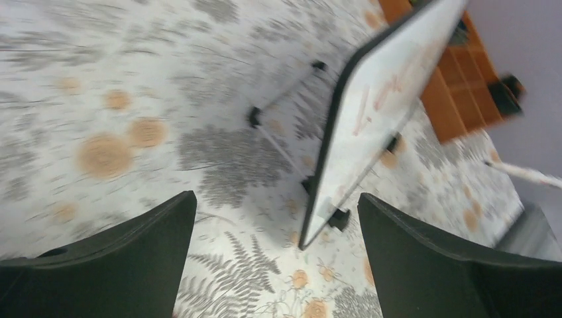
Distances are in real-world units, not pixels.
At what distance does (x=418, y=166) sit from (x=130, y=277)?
46.9 centimetres

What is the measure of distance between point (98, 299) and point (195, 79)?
0.269 meters

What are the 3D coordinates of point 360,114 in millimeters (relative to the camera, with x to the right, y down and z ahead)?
(53, -32, 192)

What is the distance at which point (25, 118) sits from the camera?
21.9cm

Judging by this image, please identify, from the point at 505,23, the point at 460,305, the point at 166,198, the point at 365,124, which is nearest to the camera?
the point at 460,305

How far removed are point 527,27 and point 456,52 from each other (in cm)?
17.0

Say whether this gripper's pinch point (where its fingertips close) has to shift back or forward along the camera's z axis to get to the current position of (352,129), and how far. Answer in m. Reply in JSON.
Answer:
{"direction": "forward", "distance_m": 0.046}

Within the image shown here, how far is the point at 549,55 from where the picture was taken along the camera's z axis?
576 mm

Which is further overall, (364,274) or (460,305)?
(364,274)

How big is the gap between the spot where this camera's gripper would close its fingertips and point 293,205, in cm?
17.6

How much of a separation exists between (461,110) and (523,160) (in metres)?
0.255

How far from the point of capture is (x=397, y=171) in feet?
1.428

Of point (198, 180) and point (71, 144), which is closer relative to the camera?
point (71, 144)

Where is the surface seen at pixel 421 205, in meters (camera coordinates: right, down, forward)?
(0.217, 0.067, 0.443)

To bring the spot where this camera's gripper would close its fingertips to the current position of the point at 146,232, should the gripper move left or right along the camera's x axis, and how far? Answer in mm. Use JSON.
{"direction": "left", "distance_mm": 43}

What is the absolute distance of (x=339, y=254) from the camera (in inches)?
13.23

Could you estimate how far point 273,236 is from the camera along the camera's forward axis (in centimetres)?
30.0

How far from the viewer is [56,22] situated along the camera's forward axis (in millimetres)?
249

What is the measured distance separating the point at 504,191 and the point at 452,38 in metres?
0.339

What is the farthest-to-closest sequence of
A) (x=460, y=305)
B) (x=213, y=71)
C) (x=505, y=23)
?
(x=505, y=23) > (x=213, y=71) > (x=460, y=305)

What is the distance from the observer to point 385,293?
0.370ft

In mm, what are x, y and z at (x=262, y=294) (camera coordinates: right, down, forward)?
(-19, 129, 276)

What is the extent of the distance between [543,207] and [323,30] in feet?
2.142

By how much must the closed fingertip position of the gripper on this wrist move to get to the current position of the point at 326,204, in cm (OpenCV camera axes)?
(4.2, 1.9, 10.7)

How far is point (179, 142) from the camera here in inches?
10.88

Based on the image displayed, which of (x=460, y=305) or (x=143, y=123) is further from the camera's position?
(x=143, y=123)

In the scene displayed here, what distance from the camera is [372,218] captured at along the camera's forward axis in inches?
5.03
